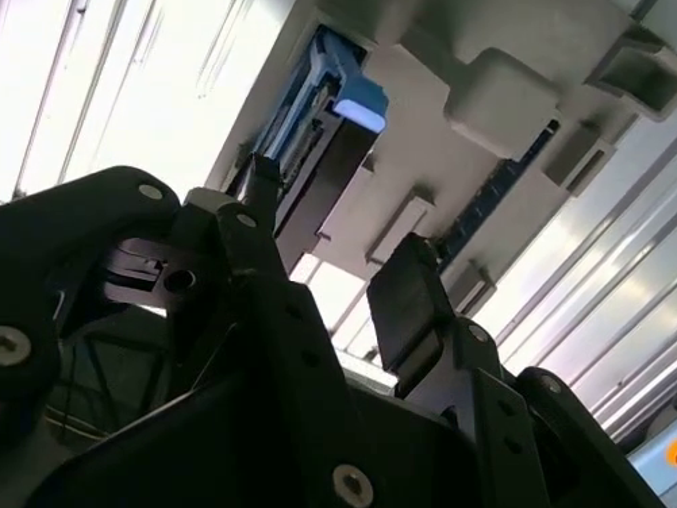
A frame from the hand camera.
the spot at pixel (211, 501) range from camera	6.2 cm.
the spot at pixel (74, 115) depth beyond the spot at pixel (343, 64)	12.3 cm.
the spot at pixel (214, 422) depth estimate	7.2 cm.
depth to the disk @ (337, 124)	17.6 cm.
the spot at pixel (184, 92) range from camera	31.9 cm.
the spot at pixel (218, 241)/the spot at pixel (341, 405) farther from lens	The spot at pixel (218, 241).
